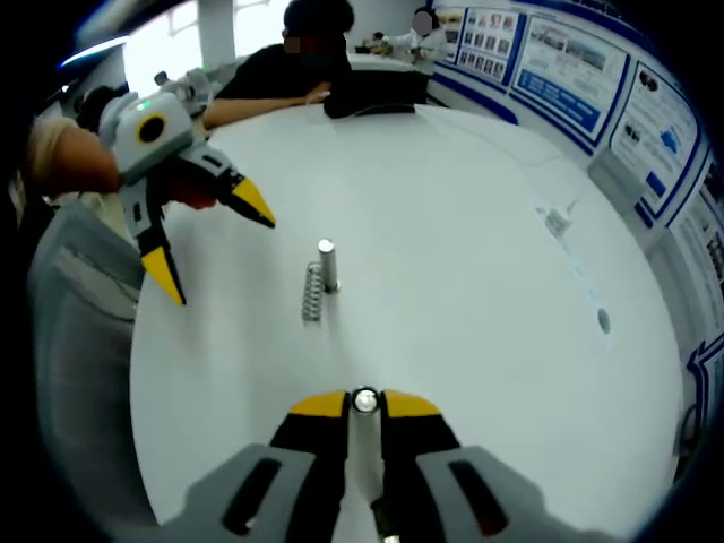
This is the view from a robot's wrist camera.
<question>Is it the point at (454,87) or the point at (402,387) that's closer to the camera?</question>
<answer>That's the point at (402,387).</answer>
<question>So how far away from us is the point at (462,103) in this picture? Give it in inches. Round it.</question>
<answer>Depth: 93 inches.</answer>
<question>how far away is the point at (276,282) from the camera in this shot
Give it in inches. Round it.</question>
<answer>8 inches.</answer>
